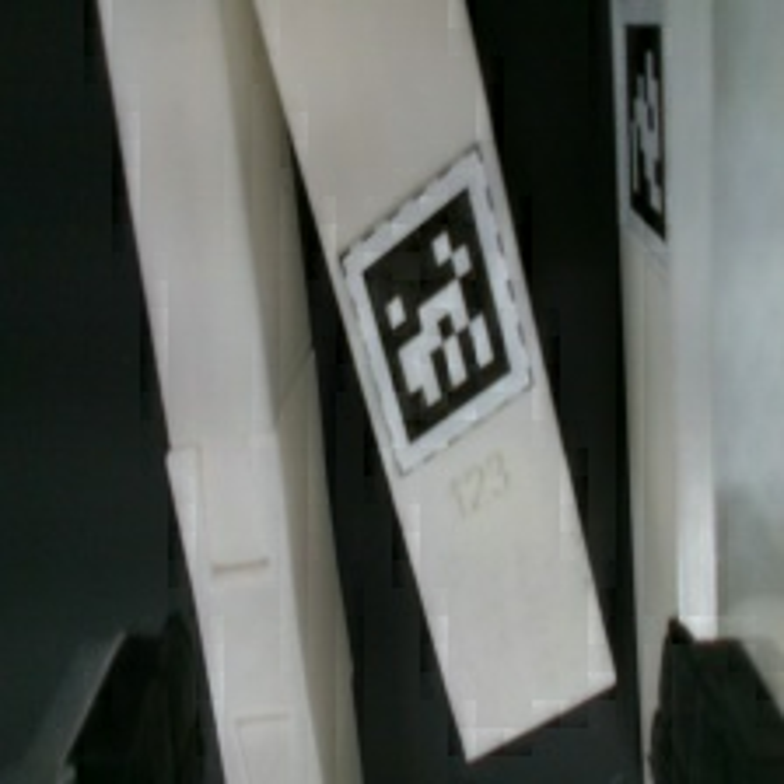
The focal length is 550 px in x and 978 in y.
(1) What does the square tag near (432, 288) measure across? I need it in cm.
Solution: 2.6
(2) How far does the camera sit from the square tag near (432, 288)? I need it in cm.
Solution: 9.5
